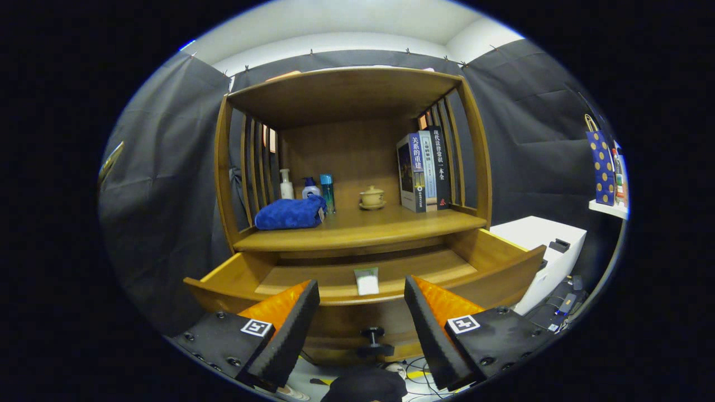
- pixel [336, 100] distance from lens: 45 cm
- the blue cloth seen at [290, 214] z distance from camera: 44 cm
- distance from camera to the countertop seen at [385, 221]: 45 cm
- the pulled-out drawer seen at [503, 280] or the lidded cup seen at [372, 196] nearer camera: The pulled-out drawer
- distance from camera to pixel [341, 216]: 56 cm
